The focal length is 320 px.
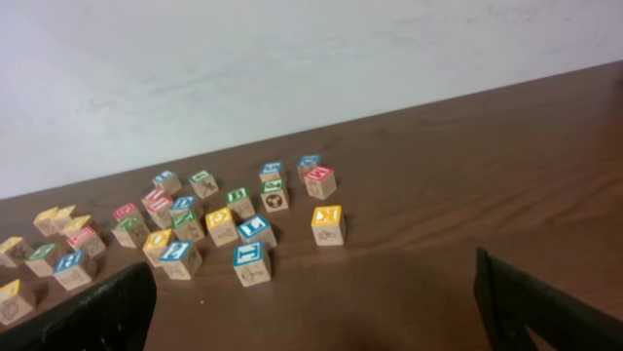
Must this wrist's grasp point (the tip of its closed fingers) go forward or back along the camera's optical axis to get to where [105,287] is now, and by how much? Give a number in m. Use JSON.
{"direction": "back", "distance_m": 0.020}

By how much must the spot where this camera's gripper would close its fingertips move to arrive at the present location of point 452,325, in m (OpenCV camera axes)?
(0.110, 0.080, 0.144)

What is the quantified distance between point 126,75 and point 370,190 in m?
0.48

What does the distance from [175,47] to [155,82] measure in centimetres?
7.7

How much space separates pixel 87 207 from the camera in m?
0.56

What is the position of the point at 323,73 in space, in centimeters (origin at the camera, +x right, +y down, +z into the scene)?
(2.8, -18.1, 57.1)

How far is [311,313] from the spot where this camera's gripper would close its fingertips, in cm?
20.2

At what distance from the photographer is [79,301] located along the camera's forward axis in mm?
68

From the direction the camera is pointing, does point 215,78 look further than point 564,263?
Yes

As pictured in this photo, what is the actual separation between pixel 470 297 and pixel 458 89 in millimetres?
453

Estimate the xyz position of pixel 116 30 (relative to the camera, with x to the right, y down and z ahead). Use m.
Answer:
(-0.322, -0.240, 0.524)

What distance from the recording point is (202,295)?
0.32 metres

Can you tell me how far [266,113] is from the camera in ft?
1.99

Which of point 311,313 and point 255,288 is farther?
point 255,288

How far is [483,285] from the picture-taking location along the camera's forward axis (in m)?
0.09

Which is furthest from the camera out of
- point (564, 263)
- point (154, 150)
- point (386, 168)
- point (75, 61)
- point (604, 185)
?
point (154, 150)

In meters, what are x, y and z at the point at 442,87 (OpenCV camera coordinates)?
(0.251, -0.162, 0.589)

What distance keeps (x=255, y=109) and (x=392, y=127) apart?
0.840ft

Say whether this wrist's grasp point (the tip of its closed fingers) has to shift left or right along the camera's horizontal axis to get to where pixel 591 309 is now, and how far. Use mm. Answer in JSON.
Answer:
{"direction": "right", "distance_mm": 56}

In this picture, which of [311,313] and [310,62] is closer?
[311,313]

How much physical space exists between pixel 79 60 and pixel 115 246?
345mm

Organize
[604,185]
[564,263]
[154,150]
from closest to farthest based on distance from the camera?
[564,263], [604,185], [154,150]

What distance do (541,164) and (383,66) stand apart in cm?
30.2

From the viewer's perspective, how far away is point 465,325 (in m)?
0.24

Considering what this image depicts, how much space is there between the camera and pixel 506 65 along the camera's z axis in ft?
1.88

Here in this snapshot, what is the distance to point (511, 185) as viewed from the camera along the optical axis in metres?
0.35

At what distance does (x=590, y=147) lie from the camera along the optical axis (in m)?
0.38
